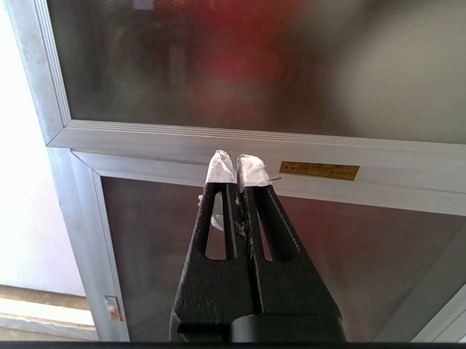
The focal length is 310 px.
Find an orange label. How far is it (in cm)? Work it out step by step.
Position in the image: (318, 170)
Opposite edges: (279, 168), (356, 173)
Apparent size = sqrt((356 - 279)**2 + (173 - 168)**2) = 77 px
True size ~ 8.9 cm
Depth = focal length * true size / apparent size = 310 * 8.9 / 77 = 35.8 cm
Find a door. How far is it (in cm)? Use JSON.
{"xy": [212, 63], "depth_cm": 32.4}
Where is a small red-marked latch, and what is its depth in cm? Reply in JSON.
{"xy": [111, 307], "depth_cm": 60.4}
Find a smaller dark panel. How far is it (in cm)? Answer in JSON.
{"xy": [358, 252], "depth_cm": 44.6}
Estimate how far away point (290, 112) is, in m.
0.346
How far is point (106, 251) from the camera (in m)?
0.503
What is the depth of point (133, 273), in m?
0.532
